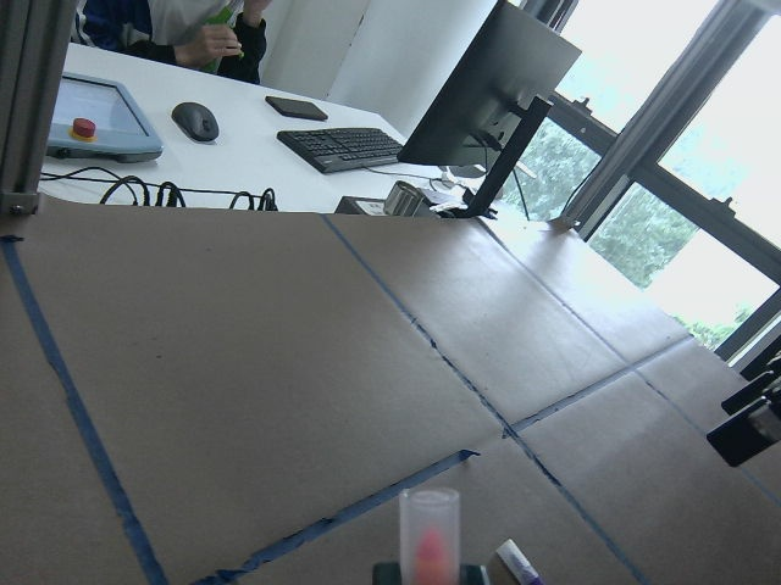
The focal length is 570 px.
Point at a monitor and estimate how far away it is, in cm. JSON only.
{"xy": [516, 60], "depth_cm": 108.1}
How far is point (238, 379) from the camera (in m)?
0.49
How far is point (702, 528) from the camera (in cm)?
65.8
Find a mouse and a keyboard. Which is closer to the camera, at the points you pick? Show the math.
Mouse: pixel (197, 121), depth ≈ 103.7 cm
Keyboard: pixel (330, 149), depth ≈ 127.0 cm
Comparison: 103.7 < 127.0
Closer to the camera: mouse
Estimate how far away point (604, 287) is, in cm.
120.8
